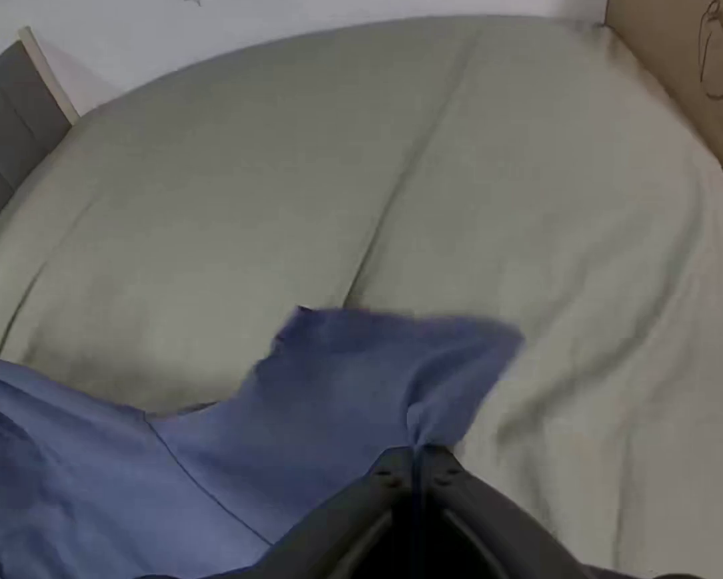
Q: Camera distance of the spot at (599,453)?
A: about 7.3 in
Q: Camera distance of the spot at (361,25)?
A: about 26.9 in
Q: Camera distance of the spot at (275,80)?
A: about 22.8 in
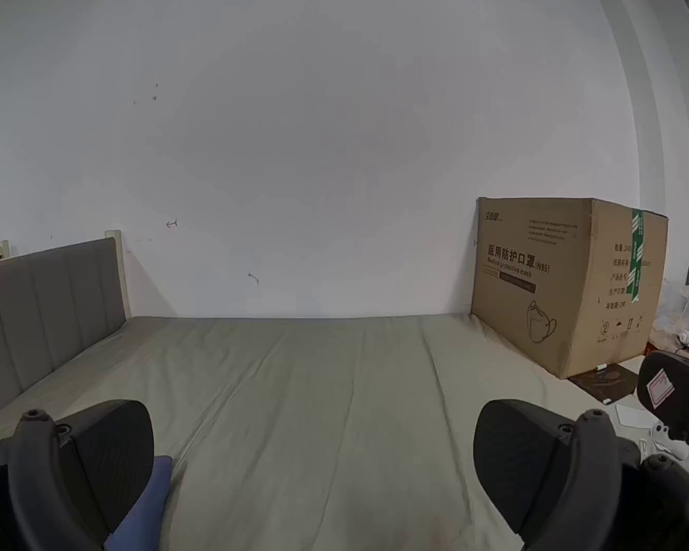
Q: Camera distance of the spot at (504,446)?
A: about 2.8 in
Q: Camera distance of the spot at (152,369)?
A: about 26.8 in
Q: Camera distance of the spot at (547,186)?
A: about 46.4 in
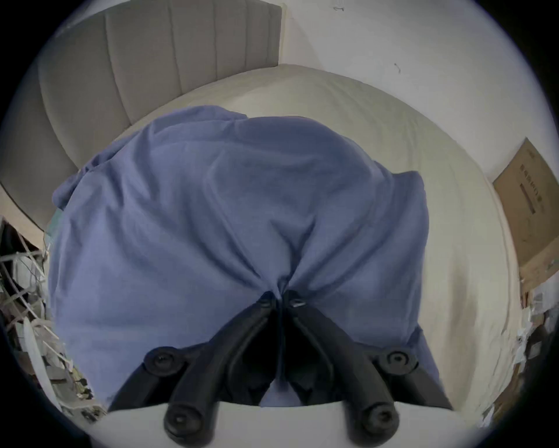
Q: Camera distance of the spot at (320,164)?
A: about 5.3 in
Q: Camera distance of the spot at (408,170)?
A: about 7.6 in
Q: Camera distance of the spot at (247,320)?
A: about 2.9 in
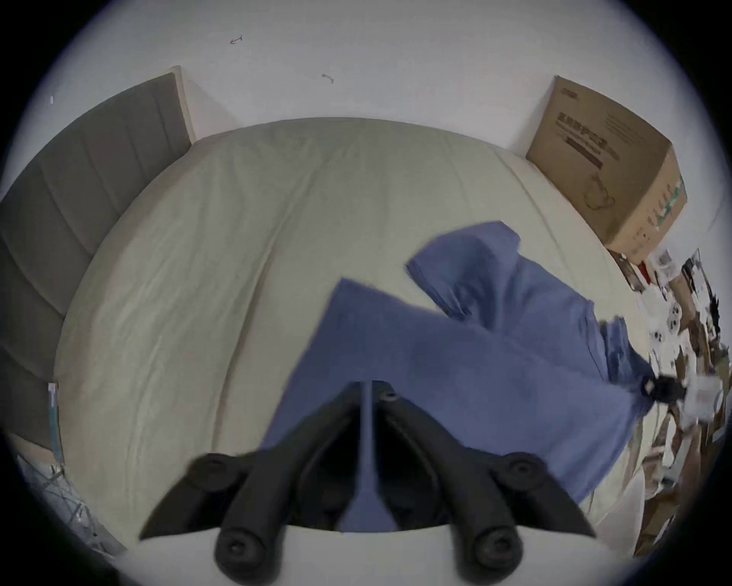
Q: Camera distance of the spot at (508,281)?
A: about 9.8 in
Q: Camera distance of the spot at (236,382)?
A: about 6.5 in
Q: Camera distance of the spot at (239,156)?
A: about 16.0 in
